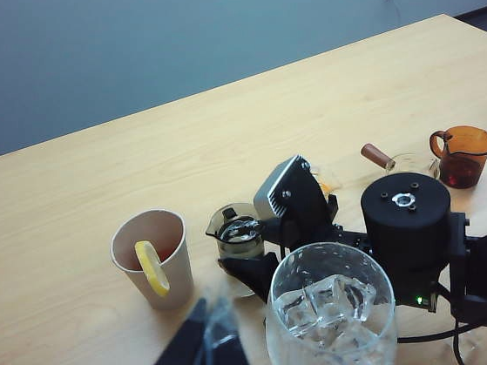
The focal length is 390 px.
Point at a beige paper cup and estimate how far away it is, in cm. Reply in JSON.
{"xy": [160, 227], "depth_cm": 42.7}
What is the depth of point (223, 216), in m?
0.441
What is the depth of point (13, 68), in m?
1.551
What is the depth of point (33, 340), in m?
0.425
